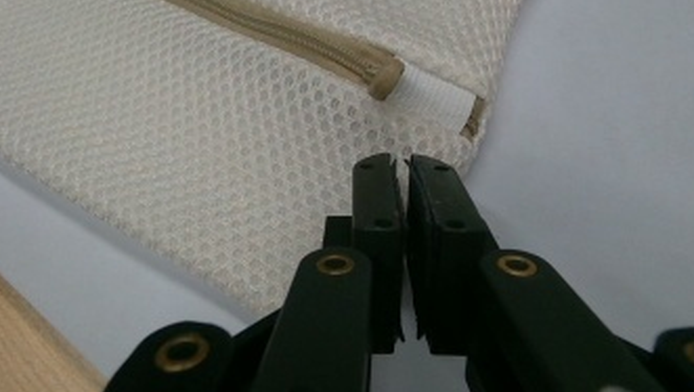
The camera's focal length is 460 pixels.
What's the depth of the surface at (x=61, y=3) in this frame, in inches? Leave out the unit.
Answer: 6.5
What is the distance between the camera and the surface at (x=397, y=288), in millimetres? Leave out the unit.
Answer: 79
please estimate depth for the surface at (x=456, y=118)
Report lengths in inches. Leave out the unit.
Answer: 4.5
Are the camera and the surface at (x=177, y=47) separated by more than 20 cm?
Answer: No
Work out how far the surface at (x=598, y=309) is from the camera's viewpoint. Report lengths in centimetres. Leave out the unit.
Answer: 10.9
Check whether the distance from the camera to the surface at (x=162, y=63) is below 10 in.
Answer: Yes
